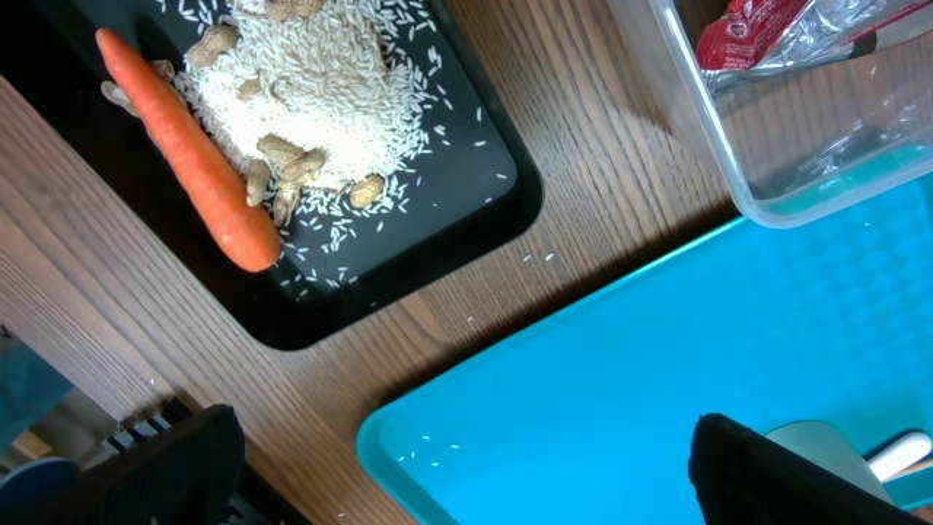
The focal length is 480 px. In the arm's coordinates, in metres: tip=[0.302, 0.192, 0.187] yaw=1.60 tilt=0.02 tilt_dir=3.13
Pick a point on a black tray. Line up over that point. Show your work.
Black tray: at (471, 209)
Going straight down, the gripper lands at: (467, 178)
Offset right in the image ~ 0.002 m
Offset up in the image ~ -0.019 m
Image right, in the arm's axes = (cos(yaw), sin(yaw)) = (cos(1.60), sin(1.60)) = (-0.029, 1.000)
Image up, in the arm's axes = (-sin(yaw), cos(yaw)) = (-1.000, -0.029)
Move = offset right * image right + offset up * image up = 0.002 * (-0.029, 1.000) + (-0.019) * (-1.000, -0.029) = (0.019, 0.003) m
Target = tip + move = (0.302, 0.192) + (0.019, 0.003) = (0.321, 0.195) m
Distance to move = sqrt(0.019**2 + 0.003**2) = 0.019 m
Lined up already (within 0.02 m)? 0.019 < 0.02, so yes
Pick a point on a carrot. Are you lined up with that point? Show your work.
Carrot: at (238, 223)
Going straight down, the gripper lands at: (467, 178)
Offset right in the image ~ -0.124 m
Offset up in the image ~ -0.019 m
Image right, in the arm's axes = (cos(yaw), sin(yaw)) = (cos(1.60), sin(1.60)) = (-0.029, 1.000)
Image up, in the arm's axes = (-sin(yaw), cos(yaw)) = (-1.000, -0.029)
Move = offset right * image right + offset up * image up = -0.124 * (-0.029, 1.000) + (-0.019) * (-1.000, -0.029) = (0.023, -0.123) m
Target = tip + move = (0.302, 0.192) + (0.023, -0.123) = (0.325, 0.069) m
Distance to move = sqrt(0.023**2 + (-0.123)**2) = 0.125 m
Lined up (within 0.02 m)? 0.125 >= 0.02, so no
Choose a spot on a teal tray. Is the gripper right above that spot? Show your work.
Teal tray: at (766, 328)
Going straight down, the gripper lands at: (467, 178)
Offset right in the image ~ 0.198 m
Offset up in the image ~ -0.099 m
Image right, in the arm's axes = (cos(yaw), sin(yaw)) = (cos(1.60), sin(1.60)) = (-0.029, 1.000)
Image up, in the arm's axes = (-sin(yaw), cos(yaw)) = (-1.000, -0.029)
Move = offset right * image right + offset up * image up = 0.198 * (-0.029, 1.000) + (-0.099) * (-1.000, -0.029) = (0.093, 0.201) m
Target = tip + move = (0.302, 0.192) + (0.093, 0.201) = (0.395, 0.393) m
Distance to move = sqrt(0.093**2 + 0.201**2) = 0.221 m
Lined up (within 0.02 m)? 0.221 >= 0.02, so no
